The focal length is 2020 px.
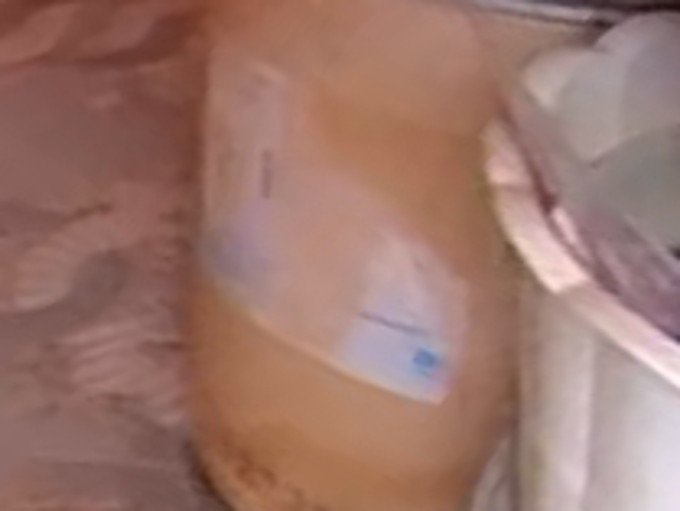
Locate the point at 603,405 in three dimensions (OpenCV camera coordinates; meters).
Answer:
(0.078, 0.044, 0.598)

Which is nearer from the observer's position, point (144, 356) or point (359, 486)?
point (359, 486)

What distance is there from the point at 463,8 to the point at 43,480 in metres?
0.437

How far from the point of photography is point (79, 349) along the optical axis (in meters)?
1.250

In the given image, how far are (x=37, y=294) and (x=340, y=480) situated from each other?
36.0 cm

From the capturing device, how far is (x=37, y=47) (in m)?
1.659

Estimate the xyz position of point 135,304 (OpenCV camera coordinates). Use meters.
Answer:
(-0.133, 0.032, 1.308)

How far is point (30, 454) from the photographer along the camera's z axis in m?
1.201

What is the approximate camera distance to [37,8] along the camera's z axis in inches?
66.50

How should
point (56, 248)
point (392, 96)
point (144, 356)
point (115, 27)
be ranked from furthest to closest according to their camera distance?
point (115, 27) > point (56, 248) > point (144, 356) > point (392, 96)

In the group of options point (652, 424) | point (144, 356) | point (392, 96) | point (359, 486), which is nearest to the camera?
point (652, 424)

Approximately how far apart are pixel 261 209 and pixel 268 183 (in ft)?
0.044

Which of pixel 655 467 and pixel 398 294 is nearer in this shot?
pixel 655 467

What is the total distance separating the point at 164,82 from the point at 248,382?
0.551 meters

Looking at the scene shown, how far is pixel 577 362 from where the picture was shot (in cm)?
60.3

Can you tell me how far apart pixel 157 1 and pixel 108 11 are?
4.5 cm

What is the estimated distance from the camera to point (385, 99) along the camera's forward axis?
3.011 ft

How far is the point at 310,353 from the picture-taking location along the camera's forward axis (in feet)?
3.302

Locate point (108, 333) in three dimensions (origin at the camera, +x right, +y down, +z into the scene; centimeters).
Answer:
(-14.5, 4.9, 127.3)

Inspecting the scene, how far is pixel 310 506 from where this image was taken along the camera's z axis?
103.9cm

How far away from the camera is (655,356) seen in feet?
1.866

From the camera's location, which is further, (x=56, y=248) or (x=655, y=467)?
(x=56, y=248)

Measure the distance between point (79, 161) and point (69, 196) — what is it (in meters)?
0.049
